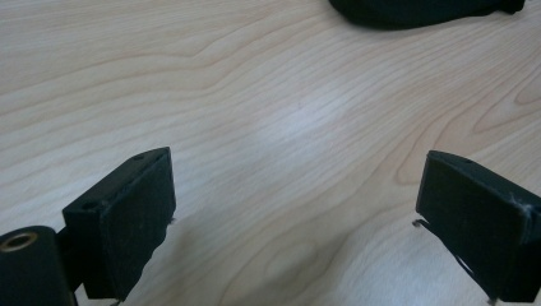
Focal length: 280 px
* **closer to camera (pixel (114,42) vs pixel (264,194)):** pixel (264,194)
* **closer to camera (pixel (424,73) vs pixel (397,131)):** pixel (397,131)
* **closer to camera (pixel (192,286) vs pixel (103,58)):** pixel (192,286)
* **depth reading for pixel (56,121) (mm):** 124
